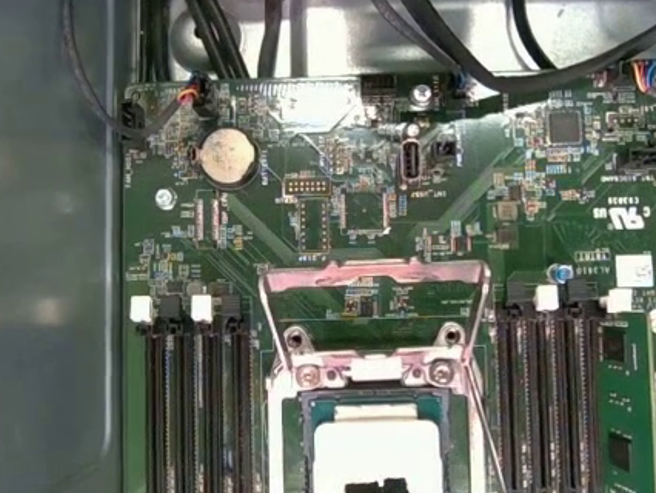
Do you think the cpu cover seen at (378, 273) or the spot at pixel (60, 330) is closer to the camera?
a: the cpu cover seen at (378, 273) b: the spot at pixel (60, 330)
b
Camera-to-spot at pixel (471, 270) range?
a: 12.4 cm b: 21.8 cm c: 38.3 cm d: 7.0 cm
b
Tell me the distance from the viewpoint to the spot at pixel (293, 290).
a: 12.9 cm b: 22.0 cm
b
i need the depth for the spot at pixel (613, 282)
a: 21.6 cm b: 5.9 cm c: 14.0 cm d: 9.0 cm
a
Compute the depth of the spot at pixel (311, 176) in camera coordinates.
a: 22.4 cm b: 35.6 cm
a
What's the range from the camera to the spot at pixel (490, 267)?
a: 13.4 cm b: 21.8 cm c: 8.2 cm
b
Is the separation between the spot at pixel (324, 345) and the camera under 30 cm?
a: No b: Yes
b
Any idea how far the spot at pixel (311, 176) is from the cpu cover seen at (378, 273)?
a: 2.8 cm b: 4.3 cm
b
